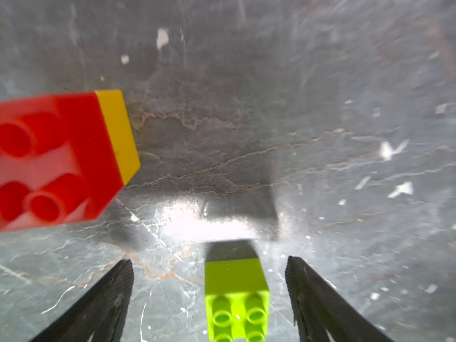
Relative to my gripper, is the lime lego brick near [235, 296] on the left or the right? right
